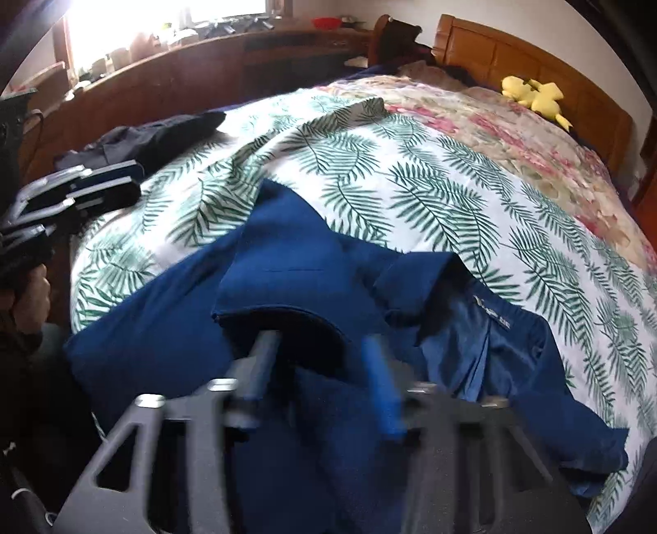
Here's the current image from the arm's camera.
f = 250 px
**Question:** is the dark blue collared garment at column 287, row 255 more distant from the lens than the black garment at column 156, row 136
**Answer:** no

**Question:** Is distance camera to point column 176, row 222 smaller than 0.2 m?
**Answer:** no

**Question:** How far away from the viewer does point column 444, row 291 sit? Use metres.
**Answer:** 0.210

**Question:** Tell me how far into the scene point column 270, row 242 sits, measured from the camera. Use metres.
**Answer:** 0.199

